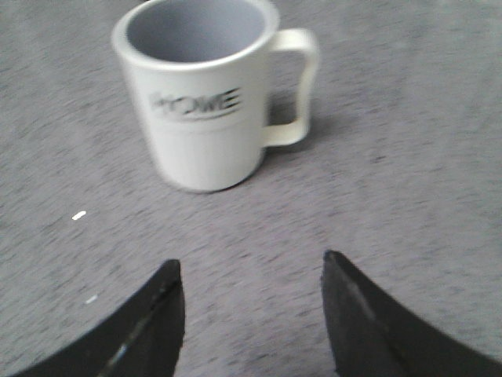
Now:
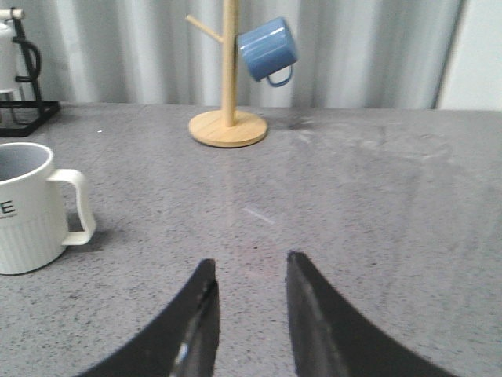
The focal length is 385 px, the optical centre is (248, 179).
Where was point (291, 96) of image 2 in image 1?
out of view
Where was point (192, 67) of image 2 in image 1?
out of view
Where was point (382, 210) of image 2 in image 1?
[387, 77]
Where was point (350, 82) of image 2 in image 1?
out of view
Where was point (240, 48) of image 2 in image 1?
out of view
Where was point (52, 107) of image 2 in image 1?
out of view
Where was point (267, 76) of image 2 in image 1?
out of view
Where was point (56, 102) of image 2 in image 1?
out of view
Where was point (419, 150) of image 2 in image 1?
out of view
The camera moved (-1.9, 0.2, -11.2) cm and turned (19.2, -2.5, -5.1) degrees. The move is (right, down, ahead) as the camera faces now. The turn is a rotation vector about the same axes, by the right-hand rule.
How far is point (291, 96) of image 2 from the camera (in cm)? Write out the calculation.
In image 1: out of view, so can't triangulate
Depth ≈ 75.1 cm
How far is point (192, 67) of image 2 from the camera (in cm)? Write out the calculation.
In image 1: out of view, so can't triangulate
Depth ≈ 72.3 cm
